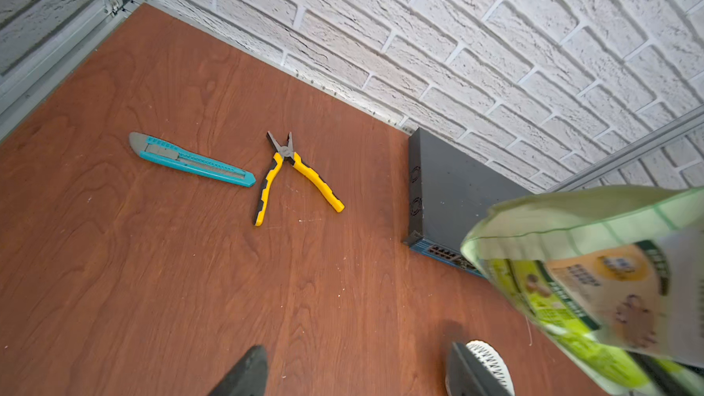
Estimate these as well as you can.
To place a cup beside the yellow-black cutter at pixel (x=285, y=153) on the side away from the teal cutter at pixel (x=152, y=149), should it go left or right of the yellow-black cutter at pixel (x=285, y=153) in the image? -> right
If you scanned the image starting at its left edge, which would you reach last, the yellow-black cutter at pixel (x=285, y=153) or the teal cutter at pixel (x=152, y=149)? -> the yellow-black cutter
